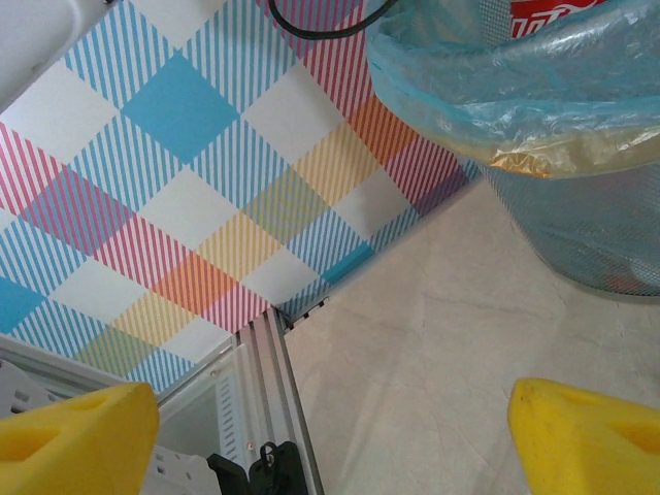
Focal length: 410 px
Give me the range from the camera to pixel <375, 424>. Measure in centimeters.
Approx. 42.5 cm
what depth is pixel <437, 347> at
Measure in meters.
Approx. 0.431 m
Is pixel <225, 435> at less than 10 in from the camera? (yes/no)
No
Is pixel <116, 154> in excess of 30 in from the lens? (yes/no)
No
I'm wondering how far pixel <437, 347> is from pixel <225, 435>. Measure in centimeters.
Approx. 31.8 cm
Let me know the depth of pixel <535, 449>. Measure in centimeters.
Approx. 8.3 cm
